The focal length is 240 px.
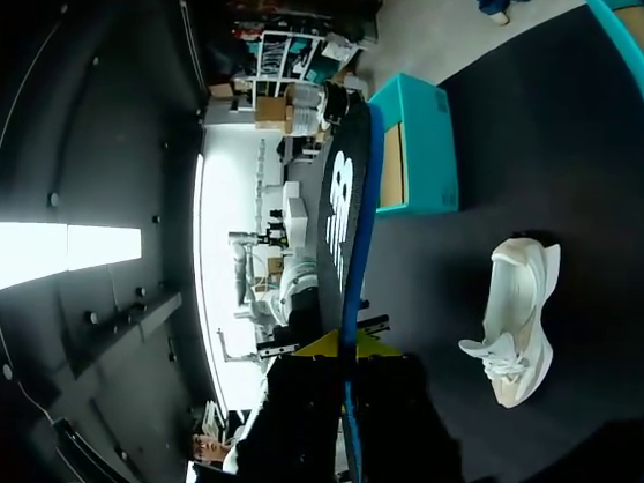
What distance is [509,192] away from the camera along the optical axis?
0.32 m

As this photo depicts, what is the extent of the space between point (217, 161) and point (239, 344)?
3.79m

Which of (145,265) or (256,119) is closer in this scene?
(256,119)

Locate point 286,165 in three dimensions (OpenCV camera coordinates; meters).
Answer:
(-0.700, -1.453, 4.507)

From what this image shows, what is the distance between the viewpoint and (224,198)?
14.708 feet

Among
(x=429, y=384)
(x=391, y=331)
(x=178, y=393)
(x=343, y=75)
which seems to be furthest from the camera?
(x=178, y=393)

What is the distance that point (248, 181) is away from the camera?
14.931ft

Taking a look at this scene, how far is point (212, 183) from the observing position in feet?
14.53

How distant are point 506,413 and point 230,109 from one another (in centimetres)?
562.5

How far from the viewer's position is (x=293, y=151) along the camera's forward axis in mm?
3267

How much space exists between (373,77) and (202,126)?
3.69m

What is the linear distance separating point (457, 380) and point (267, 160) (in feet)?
15.84

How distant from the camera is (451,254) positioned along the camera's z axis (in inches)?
18.71

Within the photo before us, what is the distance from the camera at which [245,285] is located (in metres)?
1.58

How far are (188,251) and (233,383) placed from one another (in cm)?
305.0

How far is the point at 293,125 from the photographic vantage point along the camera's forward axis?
2.51m

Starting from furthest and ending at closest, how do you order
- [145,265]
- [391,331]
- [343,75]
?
[145,265]
[343,75]
[391,331]

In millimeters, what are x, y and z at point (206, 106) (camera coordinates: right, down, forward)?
(-2572, -2846, 4209)

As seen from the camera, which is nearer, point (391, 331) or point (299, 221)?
point (391, 331)

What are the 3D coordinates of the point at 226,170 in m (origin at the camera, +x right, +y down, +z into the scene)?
(-1.934, -1.405, 4.467)

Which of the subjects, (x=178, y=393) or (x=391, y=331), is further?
(x=178, y=393)

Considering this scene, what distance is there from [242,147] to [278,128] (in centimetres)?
221.2

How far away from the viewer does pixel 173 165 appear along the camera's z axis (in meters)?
4.18
